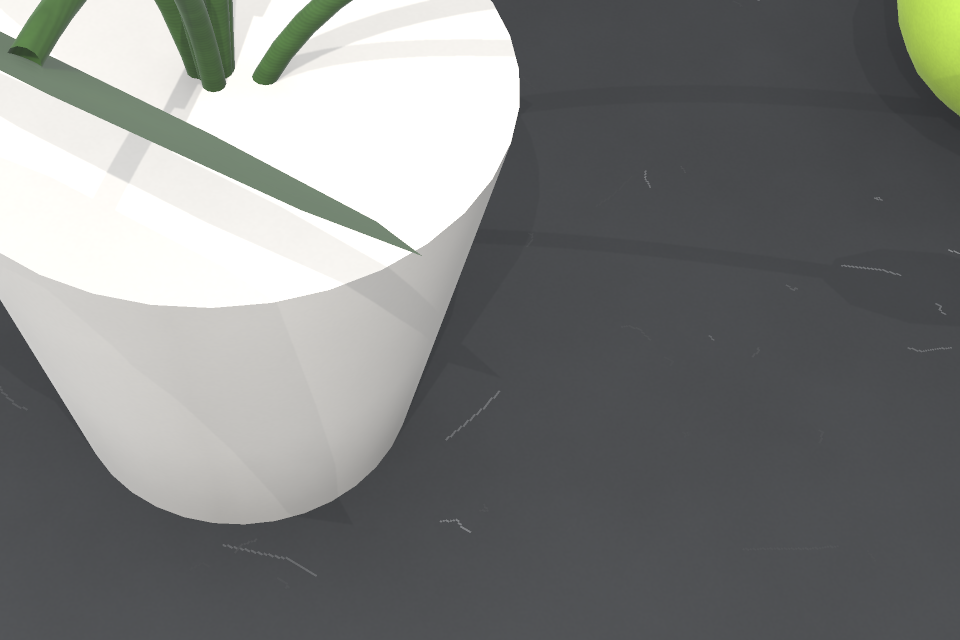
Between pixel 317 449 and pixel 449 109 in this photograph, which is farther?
pixel 317 449

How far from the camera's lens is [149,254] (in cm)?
21.9

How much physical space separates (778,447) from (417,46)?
0.404ft

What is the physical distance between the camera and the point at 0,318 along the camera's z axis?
320 millimetres

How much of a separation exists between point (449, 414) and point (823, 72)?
5.90 inches

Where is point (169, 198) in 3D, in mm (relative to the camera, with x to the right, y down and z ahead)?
(-48, -19, 225)

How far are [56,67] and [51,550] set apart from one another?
143mm

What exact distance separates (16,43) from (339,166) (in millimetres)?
77

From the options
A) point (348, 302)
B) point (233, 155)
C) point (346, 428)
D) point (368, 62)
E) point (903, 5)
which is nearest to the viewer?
point (233, 155)

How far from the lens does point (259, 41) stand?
24.8cm

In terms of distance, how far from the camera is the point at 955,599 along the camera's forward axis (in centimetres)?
29.6

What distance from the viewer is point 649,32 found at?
1.288 feet

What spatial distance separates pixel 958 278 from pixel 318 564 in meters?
0.167

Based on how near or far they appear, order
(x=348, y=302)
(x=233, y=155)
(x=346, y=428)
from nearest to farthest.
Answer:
(x=233, y=155)
(x=348, y=302)
(x=346, y=428)

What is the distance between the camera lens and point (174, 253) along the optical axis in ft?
0.718

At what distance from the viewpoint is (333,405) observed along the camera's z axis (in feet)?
0.839

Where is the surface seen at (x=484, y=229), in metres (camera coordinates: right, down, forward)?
(0.001, -0.021, 0.346)

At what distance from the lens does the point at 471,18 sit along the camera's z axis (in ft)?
0.840

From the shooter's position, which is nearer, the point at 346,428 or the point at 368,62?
the point at 368,62

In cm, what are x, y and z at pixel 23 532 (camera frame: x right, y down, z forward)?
(-9.0, 4.2, 28.9)

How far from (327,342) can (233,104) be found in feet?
0.139

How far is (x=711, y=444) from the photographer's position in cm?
31.4

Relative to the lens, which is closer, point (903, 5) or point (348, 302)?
point (348, 302)
